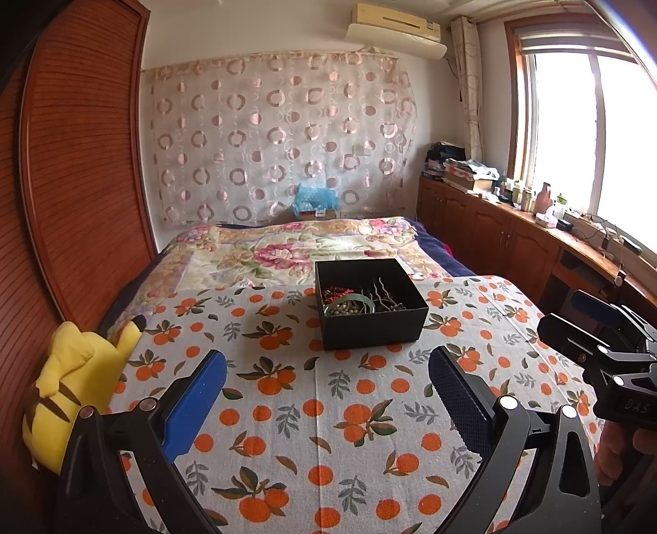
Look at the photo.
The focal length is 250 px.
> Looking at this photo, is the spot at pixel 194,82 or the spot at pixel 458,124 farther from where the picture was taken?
spot at pixel 458,124
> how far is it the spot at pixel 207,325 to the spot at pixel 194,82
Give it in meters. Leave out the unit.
2.1
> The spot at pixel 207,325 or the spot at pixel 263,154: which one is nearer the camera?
spot at pixel 207,325
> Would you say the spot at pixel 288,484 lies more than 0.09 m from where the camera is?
Yes
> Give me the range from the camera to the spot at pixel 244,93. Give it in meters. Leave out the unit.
1.5
